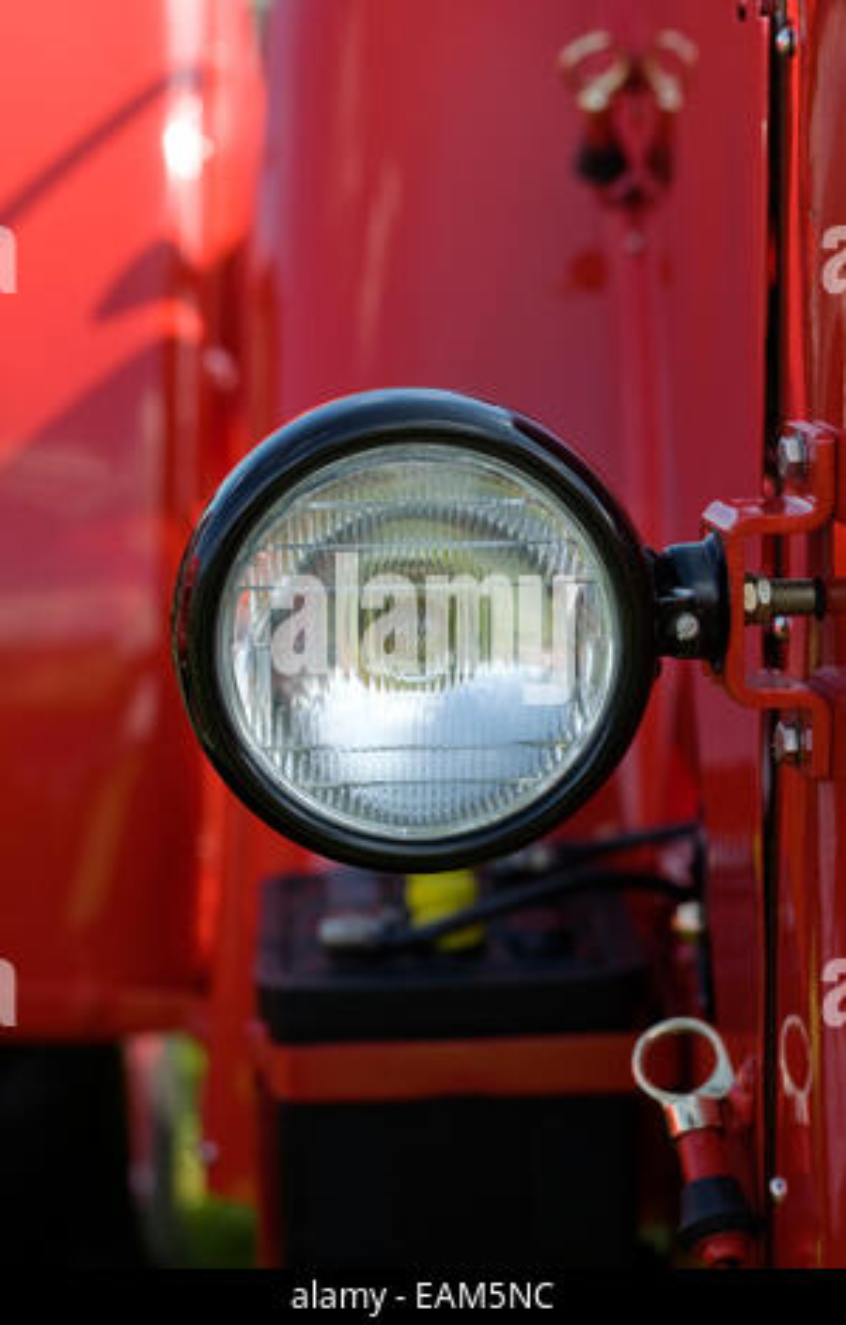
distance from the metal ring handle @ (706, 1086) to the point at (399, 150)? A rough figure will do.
Around 2 feet.
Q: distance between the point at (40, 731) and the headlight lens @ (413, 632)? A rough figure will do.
I'd say 2 feet.
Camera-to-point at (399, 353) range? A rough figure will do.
5 feet or so.
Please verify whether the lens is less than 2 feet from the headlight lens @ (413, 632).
No
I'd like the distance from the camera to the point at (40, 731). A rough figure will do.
About 5 feet from the camera.
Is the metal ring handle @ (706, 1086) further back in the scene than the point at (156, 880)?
No
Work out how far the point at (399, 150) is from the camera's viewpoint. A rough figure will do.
The point at (399, 150) sits about 5 feet away.
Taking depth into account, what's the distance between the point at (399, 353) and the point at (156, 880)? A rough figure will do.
About 1 foot.
